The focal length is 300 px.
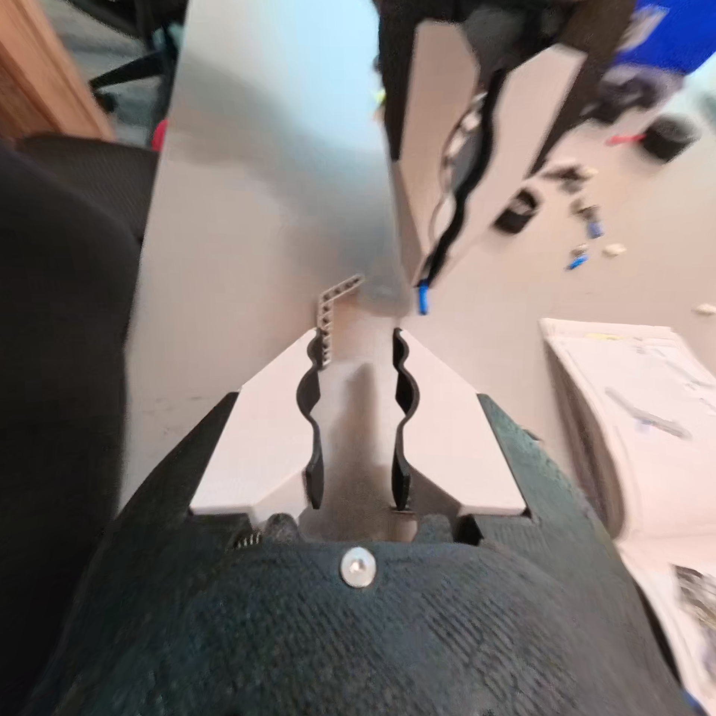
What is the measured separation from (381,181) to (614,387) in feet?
0.708

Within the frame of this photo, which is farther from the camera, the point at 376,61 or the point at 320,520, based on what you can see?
the point at 376,61

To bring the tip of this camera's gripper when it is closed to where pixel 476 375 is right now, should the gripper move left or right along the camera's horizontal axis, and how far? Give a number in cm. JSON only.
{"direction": "right", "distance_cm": 7.4}

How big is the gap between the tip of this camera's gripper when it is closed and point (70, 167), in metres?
0.286

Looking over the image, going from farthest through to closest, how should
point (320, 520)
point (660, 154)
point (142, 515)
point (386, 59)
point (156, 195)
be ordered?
point (660, 154)
point (156, 195)
point (320, 520)
point (386, 59)
point (142, 515)

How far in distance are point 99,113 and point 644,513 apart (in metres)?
1.070

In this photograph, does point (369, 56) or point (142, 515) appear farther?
point (369, 56)

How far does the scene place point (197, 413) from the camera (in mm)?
154

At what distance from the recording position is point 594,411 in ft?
0.551

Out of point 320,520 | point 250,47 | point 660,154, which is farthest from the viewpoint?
point 660,154

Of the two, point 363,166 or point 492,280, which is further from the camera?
point 363,166

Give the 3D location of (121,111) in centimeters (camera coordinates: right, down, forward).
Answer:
(-96.6, -100.7, 122.7)

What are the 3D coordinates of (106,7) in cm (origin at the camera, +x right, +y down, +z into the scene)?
(-76.8, -107.0, 91.7)

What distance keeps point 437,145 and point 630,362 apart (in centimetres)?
18.5

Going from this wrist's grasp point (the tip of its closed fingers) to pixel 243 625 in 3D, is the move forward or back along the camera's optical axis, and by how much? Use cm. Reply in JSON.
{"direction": "back", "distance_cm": 10.9}

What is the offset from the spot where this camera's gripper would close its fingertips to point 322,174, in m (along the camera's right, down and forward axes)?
(-0.027, -0.127, 0.079)

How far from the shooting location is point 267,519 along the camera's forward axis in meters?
0.064

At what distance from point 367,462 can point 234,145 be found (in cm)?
24.9

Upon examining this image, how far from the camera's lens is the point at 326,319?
182 millimetres

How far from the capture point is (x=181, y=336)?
168 mm

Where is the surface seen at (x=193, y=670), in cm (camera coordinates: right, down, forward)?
(-2.2, 4.1, 4.0)

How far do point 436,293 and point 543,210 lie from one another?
0.457ft

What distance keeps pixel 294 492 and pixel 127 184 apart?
300 mm

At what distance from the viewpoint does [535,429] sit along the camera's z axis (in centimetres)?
18.0

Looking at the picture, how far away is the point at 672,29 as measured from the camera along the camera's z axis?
346 millimetres

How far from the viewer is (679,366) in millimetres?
200

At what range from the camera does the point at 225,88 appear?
0.251m
